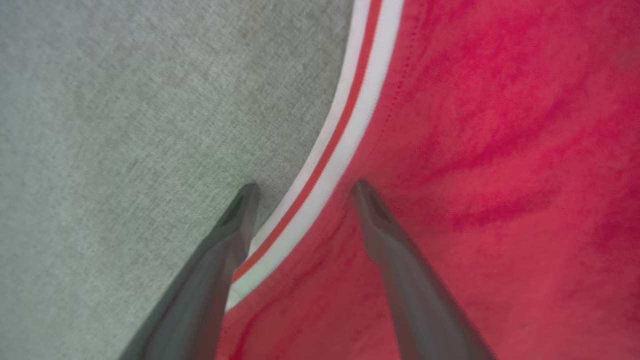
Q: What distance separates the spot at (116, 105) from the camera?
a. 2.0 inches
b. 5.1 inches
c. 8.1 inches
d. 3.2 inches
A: d.
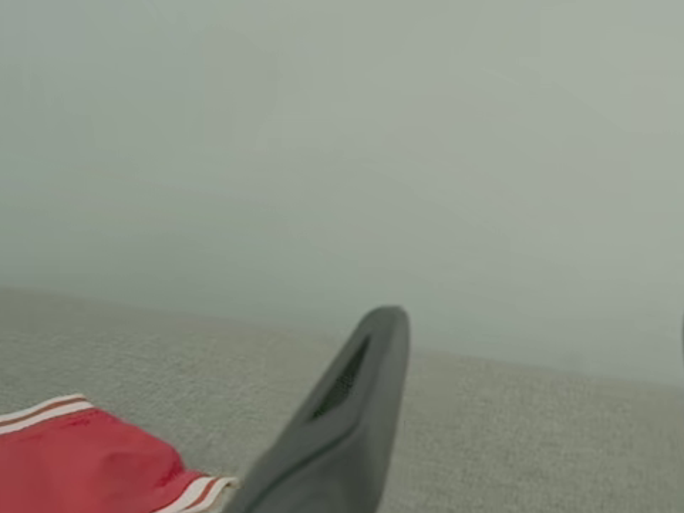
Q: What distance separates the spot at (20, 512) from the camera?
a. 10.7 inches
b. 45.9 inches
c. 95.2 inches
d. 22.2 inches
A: a.
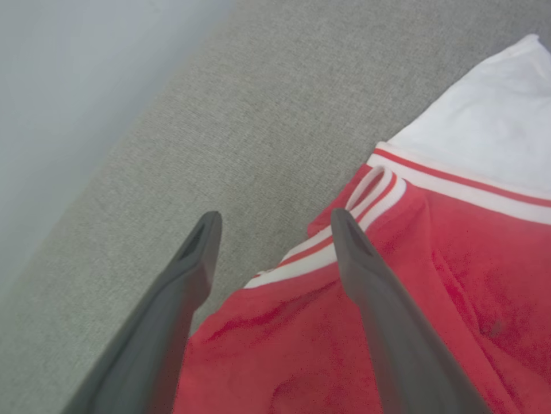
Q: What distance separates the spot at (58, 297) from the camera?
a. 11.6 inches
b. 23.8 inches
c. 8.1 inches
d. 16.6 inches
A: c.
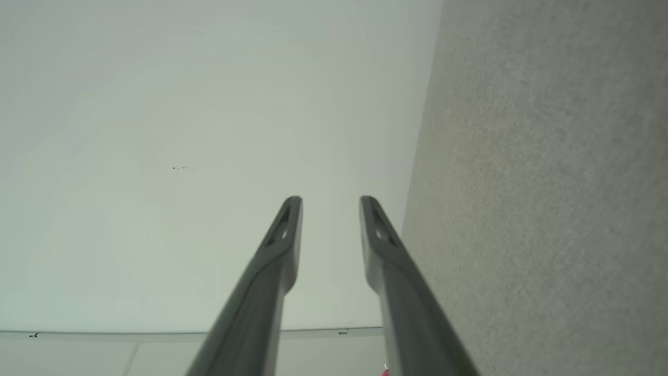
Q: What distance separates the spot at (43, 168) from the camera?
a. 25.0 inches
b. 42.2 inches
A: a.
